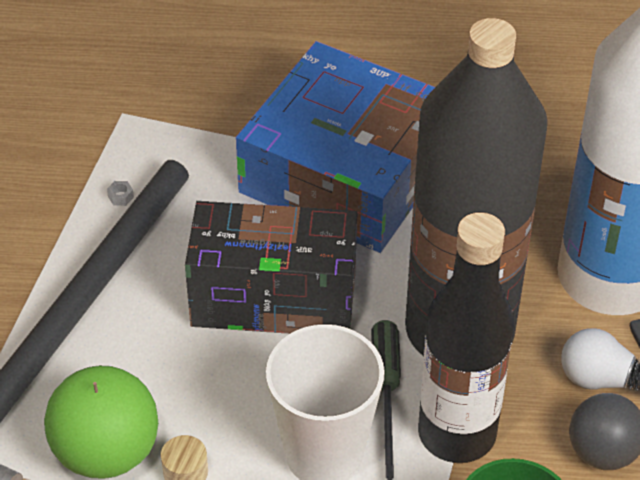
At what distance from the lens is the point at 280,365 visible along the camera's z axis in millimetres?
1179

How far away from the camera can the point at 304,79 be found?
1396mm

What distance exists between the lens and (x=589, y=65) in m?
1.511

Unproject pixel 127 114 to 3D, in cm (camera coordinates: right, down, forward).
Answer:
(-17.1, -11.1, 146.8)

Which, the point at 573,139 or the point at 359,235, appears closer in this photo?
the point at 359,235

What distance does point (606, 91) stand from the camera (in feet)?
3.818

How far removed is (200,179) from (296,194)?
9.8 centimetres

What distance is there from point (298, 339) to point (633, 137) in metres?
0.278

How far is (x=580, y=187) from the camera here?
1.252 meters

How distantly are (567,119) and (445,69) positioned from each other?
12.3 centimetres

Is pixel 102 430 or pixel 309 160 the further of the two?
pixel 309 160

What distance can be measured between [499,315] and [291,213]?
0.758 feet

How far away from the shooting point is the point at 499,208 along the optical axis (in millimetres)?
1145

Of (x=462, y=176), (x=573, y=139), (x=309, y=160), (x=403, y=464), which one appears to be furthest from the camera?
(x=573, y=139)

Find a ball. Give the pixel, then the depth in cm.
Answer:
(606, 431), 119.0 cm

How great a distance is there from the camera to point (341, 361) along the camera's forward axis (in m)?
1.200

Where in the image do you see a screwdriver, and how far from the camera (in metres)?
[392, 366], 1.263 metres

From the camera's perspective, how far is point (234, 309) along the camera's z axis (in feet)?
4.229

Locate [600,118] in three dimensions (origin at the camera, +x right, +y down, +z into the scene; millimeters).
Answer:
(201, -87, 1185)
